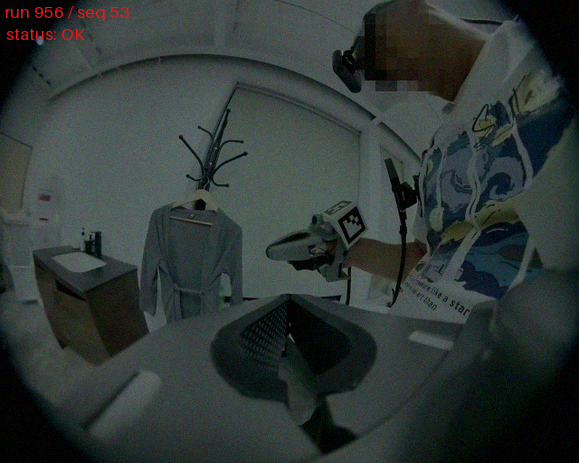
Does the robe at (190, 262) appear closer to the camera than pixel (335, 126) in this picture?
Yes.
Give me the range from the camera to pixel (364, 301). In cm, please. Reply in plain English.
It's 134 centimetres away.
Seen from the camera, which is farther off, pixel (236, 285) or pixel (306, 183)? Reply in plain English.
Pixel (306, 183) is more distant.
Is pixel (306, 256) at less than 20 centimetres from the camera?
No.
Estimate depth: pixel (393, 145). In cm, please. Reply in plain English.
Its depth is about 149 centimetres.
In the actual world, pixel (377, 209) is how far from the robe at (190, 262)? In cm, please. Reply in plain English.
It's about 164 centimetres.
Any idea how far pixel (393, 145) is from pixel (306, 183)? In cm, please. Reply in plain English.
The distance is about 160 centimetres.
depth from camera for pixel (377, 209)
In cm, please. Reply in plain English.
About 132 centimetres.
